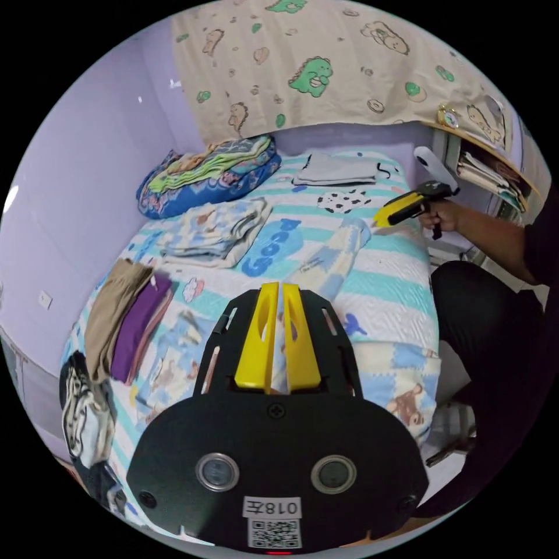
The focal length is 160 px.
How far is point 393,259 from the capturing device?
0.276m

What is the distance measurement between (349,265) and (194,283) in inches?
13.75

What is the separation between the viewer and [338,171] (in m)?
0.508

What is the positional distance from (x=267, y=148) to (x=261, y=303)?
932 millimetres

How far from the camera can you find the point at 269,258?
36.6 cm

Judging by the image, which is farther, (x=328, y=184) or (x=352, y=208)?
(x=328, y=184)

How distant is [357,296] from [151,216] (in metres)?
1.168

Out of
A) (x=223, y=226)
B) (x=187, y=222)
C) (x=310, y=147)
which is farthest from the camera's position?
(x=310, y=147)

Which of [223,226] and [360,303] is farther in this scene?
[223,226]

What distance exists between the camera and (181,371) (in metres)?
0.241

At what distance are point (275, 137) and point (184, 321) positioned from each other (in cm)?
98.7

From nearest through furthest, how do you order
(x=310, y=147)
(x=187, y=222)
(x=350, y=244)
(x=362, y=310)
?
(x=362, y=310), (x=350, y=244), (x=187, y=222), (x=310, y=147)

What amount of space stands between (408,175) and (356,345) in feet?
3.024

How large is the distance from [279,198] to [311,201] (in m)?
0.129

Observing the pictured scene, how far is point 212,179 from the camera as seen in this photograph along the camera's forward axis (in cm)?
53.5

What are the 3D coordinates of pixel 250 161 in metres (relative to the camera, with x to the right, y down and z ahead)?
(-0.142, -0.542, 0.594)

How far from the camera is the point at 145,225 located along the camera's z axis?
2.691 ft

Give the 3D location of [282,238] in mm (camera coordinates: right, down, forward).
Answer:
(1, -115, 397)

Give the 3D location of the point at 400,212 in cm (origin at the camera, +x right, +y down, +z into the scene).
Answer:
(19.9, -12.3, 21.8)

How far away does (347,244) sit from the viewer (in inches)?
12.25

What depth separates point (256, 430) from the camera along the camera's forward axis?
0.040 meters

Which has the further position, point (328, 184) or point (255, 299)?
point (328, 184)

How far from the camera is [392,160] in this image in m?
0.546
